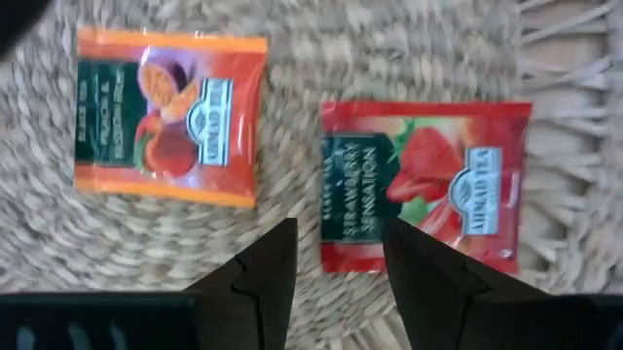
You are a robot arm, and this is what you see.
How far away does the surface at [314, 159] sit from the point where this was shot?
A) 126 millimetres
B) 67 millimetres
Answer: A
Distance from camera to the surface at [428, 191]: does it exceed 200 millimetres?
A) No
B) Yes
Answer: A
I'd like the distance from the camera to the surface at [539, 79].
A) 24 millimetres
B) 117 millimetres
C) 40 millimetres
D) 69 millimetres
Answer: B
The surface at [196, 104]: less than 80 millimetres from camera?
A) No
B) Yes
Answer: A
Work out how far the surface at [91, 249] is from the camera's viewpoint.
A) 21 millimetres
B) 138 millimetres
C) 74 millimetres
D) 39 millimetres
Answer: B
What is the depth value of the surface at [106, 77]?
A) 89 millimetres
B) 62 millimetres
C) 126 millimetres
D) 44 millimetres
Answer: C
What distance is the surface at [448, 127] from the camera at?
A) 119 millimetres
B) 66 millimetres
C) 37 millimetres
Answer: A
